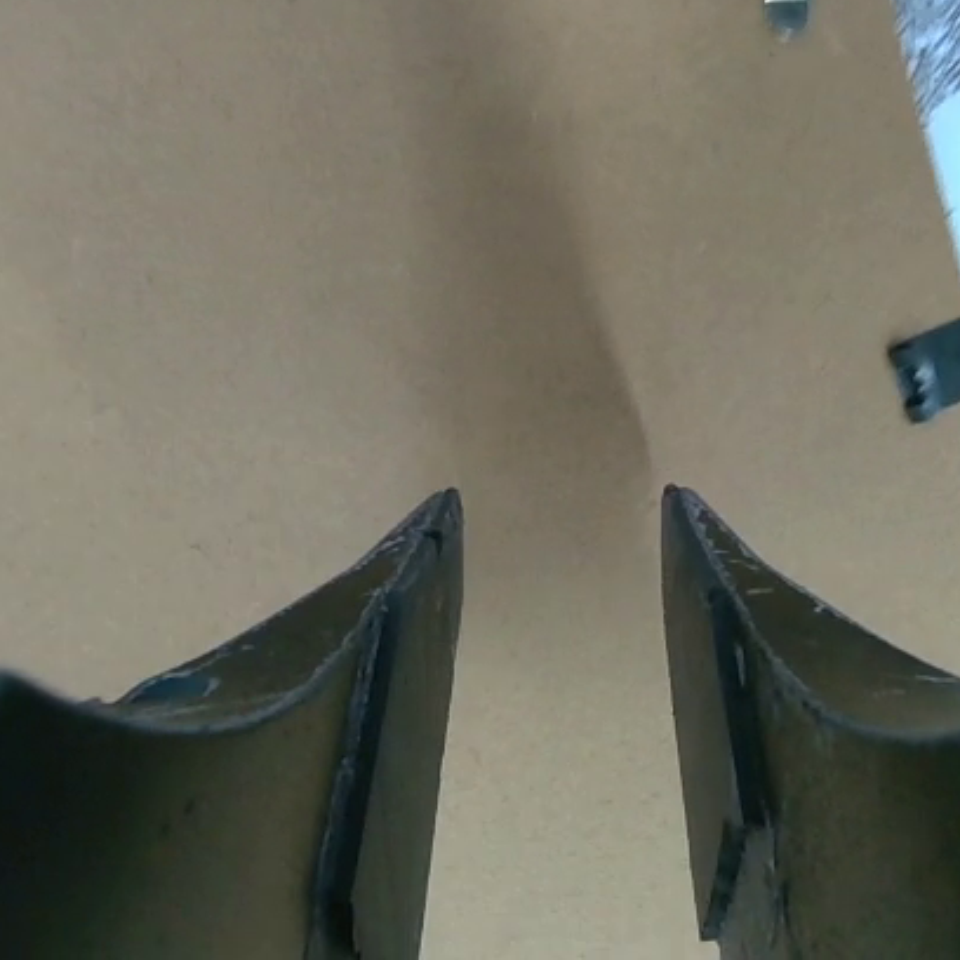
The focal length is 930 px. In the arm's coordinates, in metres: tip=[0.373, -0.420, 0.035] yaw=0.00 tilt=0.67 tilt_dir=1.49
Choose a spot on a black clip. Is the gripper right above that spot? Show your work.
Black clip: at (942, 370)
Going straight down, the gripper lands at: (553, 483)
Gap right in the image ≈ 0.071 m
Gap up in the image ≈ 0.020 m
Image right, in the arm's axes = (cos(yaw), sin(yaw)) = (cos(0.00), sin(0.00)) = (1.000, 0.000)
Image up, in the arm's axes = (-sin(yaw), cos(yaw)) = (0.000, 1.000)
Move = gap right * image right + gap up * image up = 0.071 * (1.000, 0.000) + 0.020 * (0.000, 1.000) = (0.071, 0.020) m
Goal = tip + move = (0.373, -0.420) + (0.071, 0.020) = (0.444, -0.400) m
Length of the move = sqrt(0.071^2 + 0.020^2) = 0.074 m
Lined up (within 0.02 m)? 0.074 >= 0.02, so no
